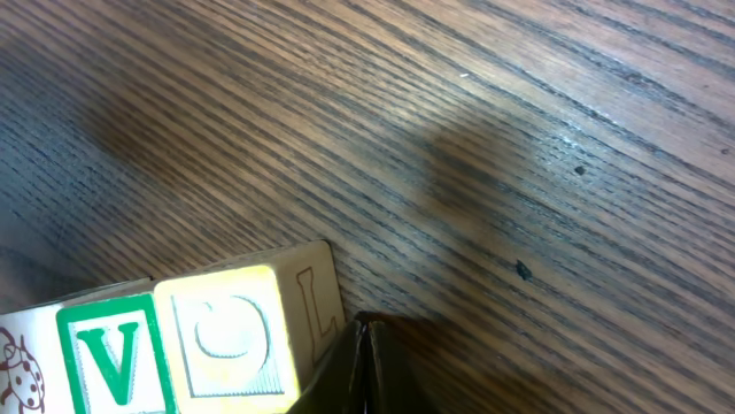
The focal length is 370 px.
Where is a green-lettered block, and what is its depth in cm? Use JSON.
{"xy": [108, 328], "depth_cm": 8.4}
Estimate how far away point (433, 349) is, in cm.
9.6
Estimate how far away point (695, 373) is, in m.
0.081
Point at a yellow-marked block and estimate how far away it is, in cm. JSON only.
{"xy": [250, 315], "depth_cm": 7.4}
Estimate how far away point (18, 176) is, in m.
0.130
